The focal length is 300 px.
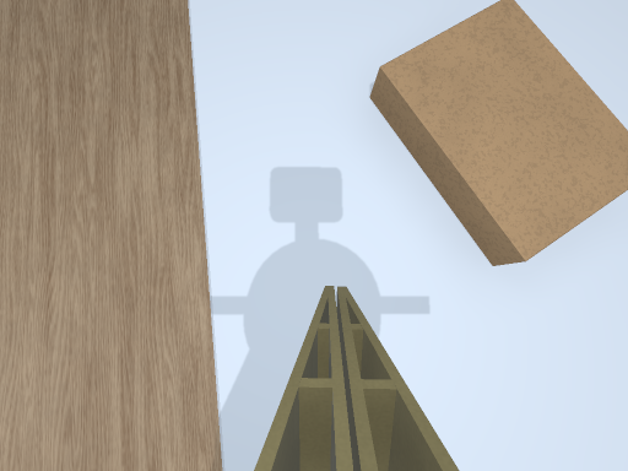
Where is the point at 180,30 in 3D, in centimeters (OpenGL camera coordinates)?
(-41.7, 64.4, -94.7)

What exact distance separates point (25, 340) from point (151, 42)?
0.91 meters

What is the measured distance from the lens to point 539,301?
0.655 feet

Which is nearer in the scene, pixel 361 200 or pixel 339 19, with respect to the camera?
pixel 361 200

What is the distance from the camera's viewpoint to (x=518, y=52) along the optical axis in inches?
7.76

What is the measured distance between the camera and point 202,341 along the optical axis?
0.78m

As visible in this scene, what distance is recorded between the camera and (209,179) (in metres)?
0.21

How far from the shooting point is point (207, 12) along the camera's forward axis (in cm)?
23.3

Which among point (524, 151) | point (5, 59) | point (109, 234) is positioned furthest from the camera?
point (5, 59)

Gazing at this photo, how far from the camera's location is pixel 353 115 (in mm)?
221

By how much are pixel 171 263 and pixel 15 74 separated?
0.76m

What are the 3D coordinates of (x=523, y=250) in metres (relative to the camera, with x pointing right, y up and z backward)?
(0.119, -0.009, -0.172)

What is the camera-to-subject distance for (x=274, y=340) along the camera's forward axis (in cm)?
19.0

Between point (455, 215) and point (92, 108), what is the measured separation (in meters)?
1.07

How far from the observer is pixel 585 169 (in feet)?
0.60

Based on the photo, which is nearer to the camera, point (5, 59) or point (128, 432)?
point (128, 432)

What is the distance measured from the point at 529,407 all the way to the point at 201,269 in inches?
29.93

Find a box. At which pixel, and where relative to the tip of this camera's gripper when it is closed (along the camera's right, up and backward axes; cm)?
[504, 131], offset (11.0, 8.9, -7.3)
